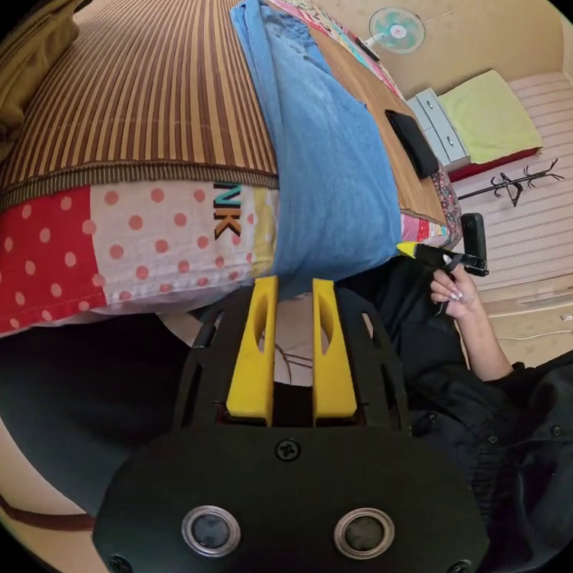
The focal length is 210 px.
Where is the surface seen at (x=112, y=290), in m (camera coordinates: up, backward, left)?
(-0.003, -0.120, 0.121)

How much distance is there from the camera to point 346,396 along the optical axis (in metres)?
0.064

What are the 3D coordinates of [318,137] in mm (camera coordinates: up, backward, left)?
(180, -217, -36)

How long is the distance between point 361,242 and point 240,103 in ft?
0.760

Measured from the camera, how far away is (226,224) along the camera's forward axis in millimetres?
163

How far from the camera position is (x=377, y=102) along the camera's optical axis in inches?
21.00

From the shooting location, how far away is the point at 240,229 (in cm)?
17.3

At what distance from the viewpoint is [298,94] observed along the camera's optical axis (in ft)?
0.674

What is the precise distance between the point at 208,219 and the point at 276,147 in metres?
0.097

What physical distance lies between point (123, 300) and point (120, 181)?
0.083m

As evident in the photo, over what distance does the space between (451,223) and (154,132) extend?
1.097 m

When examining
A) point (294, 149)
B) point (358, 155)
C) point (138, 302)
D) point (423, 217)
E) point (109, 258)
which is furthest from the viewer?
point (423, 217)

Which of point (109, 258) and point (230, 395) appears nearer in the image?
point (230, 395)

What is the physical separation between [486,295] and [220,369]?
112.84 inches

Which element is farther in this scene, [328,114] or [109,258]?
[328,114]

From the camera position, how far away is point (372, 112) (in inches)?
17.68

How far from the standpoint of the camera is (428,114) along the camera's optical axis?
4.613 feet

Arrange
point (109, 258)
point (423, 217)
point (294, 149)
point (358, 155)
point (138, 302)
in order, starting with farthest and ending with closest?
point (423, 217) > point (358, 155) > point (294, 149) > point (138, 302) > point (109, 258)

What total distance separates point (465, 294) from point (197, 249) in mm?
426

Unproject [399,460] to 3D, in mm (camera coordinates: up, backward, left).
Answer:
(-47, -40, -30)

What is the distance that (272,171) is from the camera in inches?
7.29

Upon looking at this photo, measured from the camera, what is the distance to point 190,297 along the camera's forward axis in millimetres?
183

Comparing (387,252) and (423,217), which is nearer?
(387,252)
